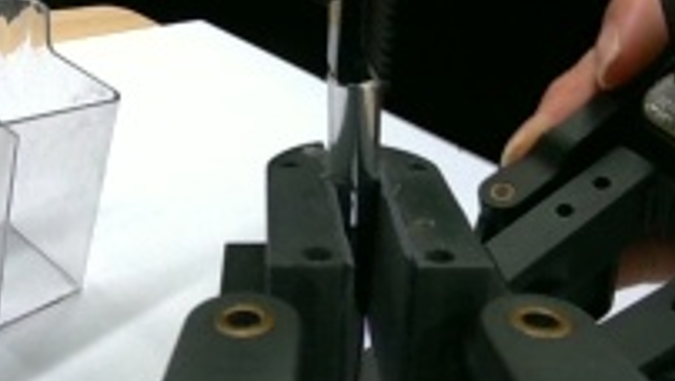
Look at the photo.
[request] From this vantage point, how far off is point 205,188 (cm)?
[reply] 38.1 centimeters
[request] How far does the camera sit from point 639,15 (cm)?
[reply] 15.4 centimeters
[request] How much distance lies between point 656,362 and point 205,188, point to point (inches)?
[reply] 11.2 inches
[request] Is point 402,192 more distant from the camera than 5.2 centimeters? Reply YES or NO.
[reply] YES
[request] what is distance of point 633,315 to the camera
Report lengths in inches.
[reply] 5.2 inches
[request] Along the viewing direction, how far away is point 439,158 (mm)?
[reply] 500 millimeters
